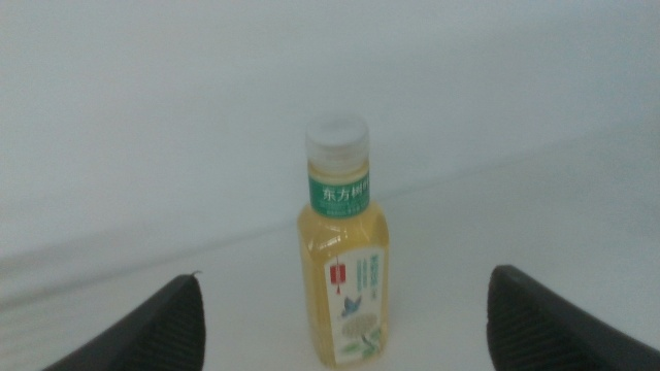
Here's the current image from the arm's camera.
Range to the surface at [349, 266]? 31.6 centimeters
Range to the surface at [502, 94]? 52.6 centimeters
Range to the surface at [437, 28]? 44.7 centimeters
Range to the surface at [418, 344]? 39.6 centimeters
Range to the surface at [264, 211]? 51.0 centimeters
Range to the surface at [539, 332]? 9.2 centimeters
